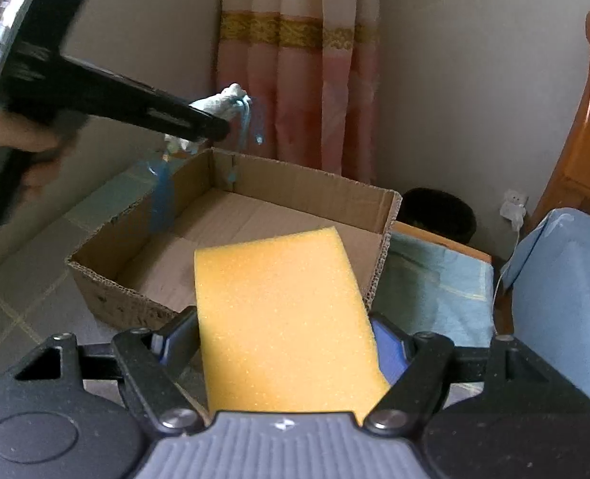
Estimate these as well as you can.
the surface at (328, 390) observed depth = 10.8 cm.
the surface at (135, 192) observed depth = 48.2 cm.
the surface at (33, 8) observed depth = 10.5 cm.
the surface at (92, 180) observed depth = 49.7 cm.
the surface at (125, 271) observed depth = 34.7 cm.
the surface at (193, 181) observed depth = 43.7 cm.
